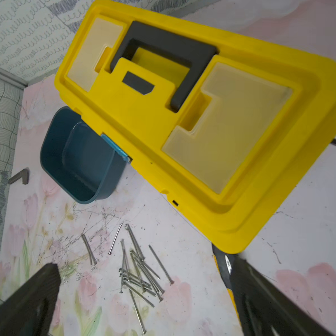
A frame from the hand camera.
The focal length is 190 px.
[INFO] wrist cam up-down from the gripper axis to the nails at (138,273): Down by 0.262m.
[INFO] the nails at (138,273) L/R of the fingertips: Left.
